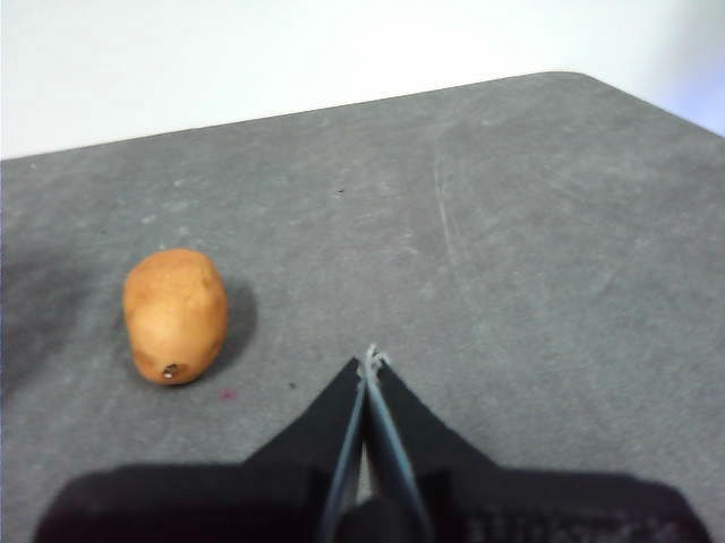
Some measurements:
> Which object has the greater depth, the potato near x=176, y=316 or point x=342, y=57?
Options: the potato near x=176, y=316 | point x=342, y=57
point x=342, y=57
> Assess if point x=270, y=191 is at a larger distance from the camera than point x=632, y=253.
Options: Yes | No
Yes
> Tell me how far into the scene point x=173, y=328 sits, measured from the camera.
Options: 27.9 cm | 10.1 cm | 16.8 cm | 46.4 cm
27.9 cm
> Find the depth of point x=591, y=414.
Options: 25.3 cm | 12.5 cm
25.3 cm
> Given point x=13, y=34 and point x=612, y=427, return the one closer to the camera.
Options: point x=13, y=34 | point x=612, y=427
point x=612, y=427
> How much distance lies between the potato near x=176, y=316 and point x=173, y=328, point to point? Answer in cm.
0.7 cm
